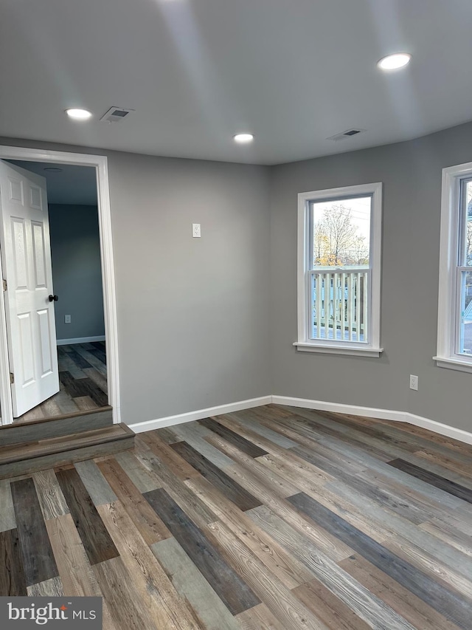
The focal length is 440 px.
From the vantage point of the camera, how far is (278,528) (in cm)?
236

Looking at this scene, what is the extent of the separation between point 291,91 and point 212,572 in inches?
95.8

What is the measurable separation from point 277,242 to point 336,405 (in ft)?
5.37

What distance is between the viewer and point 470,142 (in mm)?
3121

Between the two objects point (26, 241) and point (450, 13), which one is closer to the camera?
point (450, 13)

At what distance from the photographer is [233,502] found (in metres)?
2.63

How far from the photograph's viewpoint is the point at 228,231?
409 centimetres

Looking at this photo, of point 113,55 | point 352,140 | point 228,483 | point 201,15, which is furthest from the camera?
point 352,140

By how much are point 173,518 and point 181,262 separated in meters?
2.12

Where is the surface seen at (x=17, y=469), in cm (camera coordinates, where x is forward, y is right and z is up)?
(303, -150, -105)

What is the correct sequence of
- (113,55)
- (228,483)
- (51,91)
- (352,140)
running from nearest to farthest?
(113,55), (51,91), (228,483), (352,140)

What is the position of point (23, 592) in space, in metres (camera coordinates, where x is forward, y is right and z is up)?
(1.90, -0.91, -1.19)

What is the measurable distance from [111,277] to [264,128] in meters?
1.63

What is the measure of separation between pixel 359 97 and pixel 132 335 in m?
2.42

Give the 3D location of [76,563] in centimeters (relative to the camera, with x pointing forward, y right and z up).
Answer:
(209, -75, -117)

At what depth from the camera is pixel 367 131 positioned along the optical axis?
318cm

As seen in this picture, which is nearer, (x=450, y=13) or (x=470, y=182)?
(x=450, y=13)

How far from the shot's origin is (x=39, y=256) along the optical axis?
379 cm

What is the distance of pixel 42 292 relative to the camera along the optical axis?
12.5 feet

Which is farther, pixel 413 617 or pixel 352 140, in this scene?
pixel 352 140

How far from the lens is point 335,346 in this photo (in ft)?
13.3

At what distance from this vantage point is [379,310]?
3812 millimetres

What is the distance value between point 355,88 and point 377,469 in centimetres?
236
